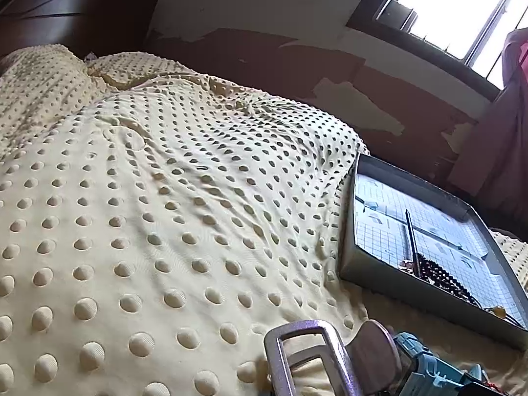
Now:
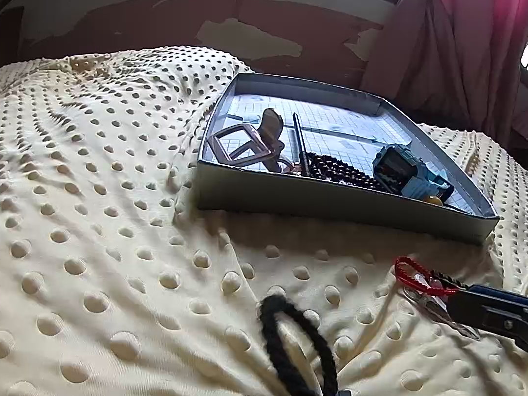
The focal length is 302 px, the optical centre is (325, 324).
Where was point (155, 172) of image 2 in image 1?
[305, 235]
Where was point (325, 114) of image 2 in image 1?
[425, 213]
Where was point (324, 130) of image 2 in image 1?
[424, 231]
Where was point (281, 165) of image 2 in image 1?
[398, 258]
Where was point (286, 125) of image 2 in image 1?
[398, 219]
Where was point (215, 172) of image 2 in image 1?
[364, 258]
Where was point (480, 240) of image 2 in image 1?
[524, 348]
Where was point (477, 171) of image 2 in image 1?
out of view
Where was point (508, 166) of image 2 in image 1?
out of view
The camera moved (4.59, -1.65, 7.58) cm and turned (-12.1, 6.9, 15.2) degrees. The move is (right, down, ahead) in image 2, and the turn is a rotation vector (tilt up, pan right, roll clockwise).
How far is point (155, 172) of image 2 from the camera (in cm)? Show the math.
Same point in image 1: (305, 235)
Lens distortion: too large to triangulate
Depth ≈ 17.3 cm
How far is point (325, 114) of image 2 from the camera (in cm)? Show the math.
Same point in image 1: (425, 213)
Lens distortion: too large to triangulate
Depth ≈ 34.0 cm
